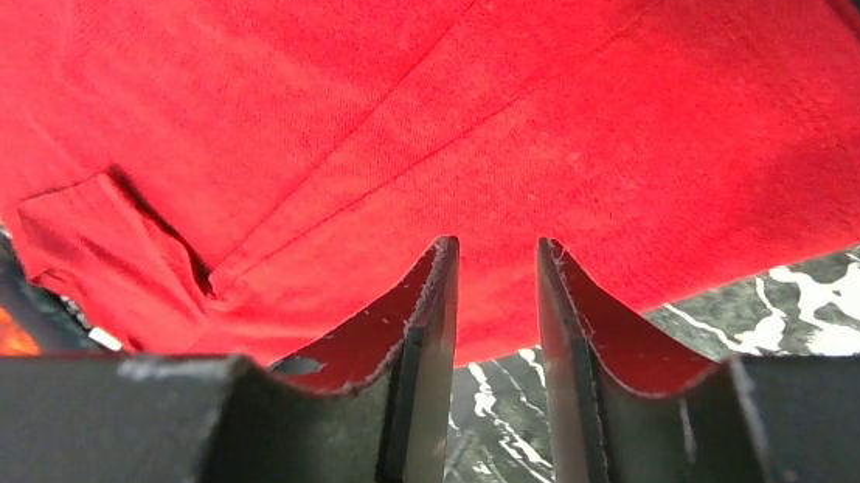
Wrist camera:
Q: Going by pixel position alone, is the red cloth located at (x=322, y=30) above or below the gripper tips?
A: The red cloth located at (x=322, y=30) appears above the gripper tips in the photo.
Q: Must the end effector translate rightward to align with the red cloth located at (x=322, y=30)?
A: no
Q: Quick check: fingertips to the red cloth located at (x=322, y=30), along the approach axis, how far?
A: About 11.5 centimetres along the axis.
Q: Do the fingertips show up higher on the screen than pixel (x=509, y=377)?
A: Yes.
